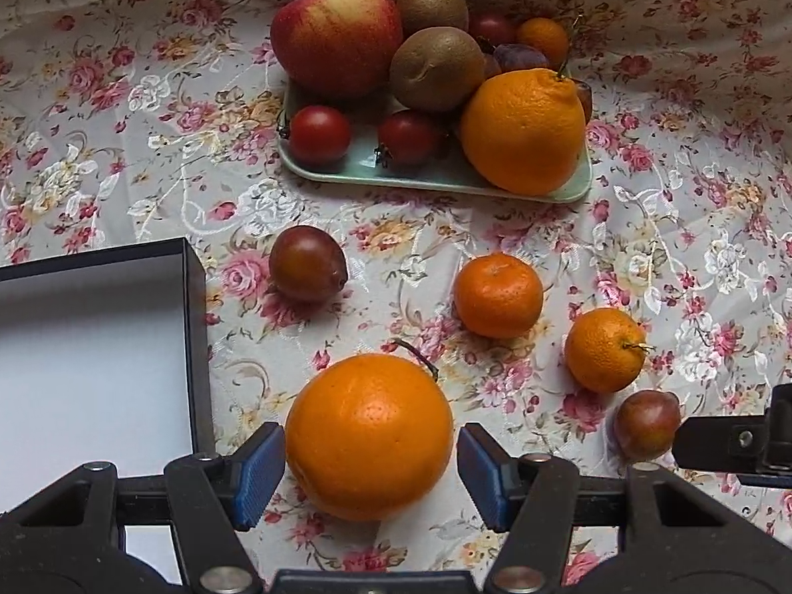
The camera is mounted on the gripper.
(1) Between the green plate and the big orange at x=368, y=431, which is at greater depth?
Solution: green plate
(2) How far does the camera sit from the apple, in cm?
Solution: 22.1
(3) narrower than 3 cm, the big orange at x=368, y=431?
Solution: No.
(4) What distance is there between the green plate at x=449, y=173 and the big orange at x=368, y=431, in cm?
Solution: 16.0
